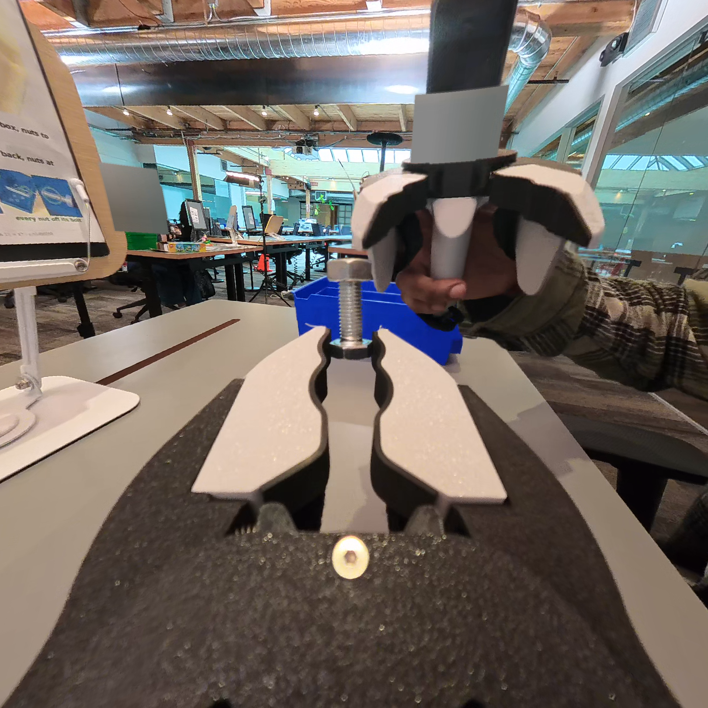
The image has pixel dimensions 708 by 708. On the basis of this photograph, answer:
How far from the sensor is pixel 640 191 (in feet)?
10.36

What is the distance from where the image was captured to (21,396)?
33.5 cm

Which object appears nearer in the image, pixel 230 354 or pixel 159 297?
pixel 230 354

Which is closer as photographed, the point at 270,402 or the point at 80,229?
the point at 270,402

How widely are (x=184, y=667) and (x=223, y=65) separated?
215.09 inches

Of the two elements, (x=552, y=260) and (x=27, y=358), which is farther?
(x=27, y=358)

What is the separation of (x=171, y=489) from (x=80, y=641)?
0.077ft

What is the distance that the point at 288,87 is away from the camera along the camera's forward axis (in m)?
3.81

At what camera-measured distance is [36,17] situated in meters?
3.67

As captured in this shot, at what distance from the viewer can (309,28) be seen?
306.0 centimetres

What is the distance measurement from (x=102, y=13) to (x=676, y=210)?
670.8 cm

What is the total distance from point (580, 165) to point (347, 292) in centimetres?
565.1

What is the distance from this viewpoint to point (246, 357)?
0.49 m

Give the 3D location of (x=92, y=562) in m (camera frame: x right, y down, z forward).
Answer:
(-0.045, 0.036, 0.051)

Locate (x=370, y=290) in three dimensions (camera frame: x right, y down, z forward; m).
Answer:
(0.039, -0.147, 0.684)

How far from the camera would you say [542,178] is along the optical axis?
138 millimetres

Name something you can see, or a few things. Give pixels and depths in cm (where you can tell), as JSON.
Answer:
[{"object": "hex nut", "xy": [349, 349], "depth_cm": 11.7}, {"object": "blue bin", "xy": [406, 318]}, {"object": "plaid sleeve", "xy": [632, 325], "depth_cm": 27.7}, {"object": "silver bolt", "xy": [350, 302], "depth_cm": 11.7}, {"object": "grey table", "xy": [153, 356], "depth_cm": 47.7}, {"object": "document stand", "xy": [46, 191], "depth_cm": 28.3}]

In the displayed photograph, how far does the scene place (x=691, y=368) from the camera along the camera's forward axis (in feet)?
0.92
